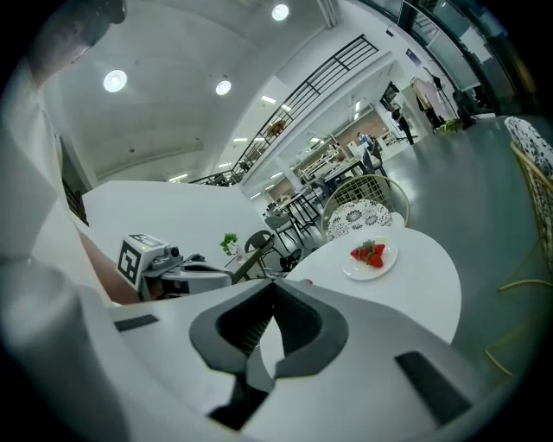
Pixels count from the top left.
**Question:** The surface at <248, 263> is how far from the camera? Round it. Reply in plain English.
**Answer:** The z-distance from the camera to the surface at <248, 263> is 4 ft.

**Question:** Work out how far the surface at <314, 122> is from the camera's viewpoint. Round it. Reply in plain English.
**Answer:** Seen from the camera, the surface at <314, 122> lies at a depth of 12 ft.

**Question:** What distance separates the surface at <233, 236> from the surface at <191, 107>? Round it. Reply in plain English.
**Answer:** Between the surface at <233, 236> and the surface at <191, 107>, the distance is 16 ft.

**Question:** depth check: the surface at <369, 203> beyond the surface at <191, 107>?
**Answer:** No.

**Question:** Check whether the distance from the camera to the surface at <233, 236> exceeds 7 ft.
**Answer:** No.

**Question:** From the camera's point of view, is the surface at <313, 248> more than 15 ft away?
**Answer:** No.

